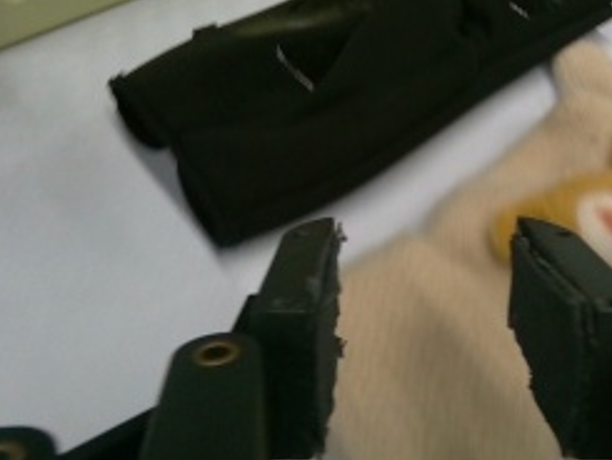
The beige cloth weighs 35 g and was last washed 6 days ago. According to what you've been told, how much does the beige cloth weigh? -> 35 g
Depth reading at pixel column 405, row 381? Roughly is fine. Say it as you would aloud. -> thirteen centimetres
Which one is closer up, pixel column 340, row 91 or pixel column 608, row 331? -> pixel column 608, row 331
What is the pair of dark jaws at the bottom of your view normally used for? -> Gripping and picking up objects
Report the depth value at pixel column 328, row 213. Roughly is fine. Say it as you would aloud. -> eighteen centimetres
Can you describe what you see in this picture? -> A dark gripper with worn jaws is held over a white surface on which lie a black item that looks like folded fabric and a beige, ribbed cloth with a yellow patch.
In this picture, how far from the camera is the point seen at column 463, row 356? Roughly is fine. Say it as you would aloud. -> thirteen centimetres
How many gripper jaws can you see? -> You can see two gripper jaws.
